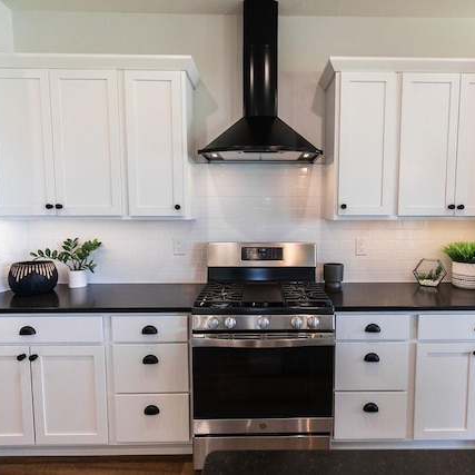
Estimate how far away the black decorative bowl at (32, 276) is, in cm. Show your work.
Opposite edges: (7, 278), (58, 278)
True span ≈ 31.2 cm
Span in the image = 58 − 7 = 51 px
Focal length ≈ 360 px
Depth = focal length × true span / span in the image = 360 × 31.2 / 51 = 220.2 cm
